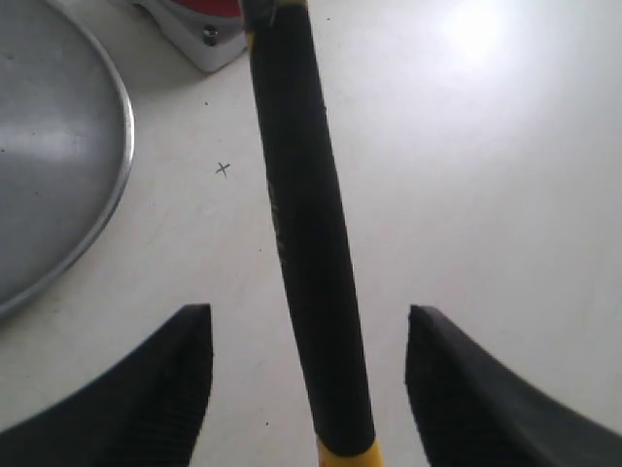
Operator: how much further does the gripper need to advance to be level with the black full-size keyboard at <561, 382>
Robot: not in the image
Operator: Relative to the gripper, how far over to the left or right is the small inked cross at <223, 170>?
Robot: left: 2.0 in
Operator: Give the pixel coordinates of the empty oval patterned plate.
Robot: not in view
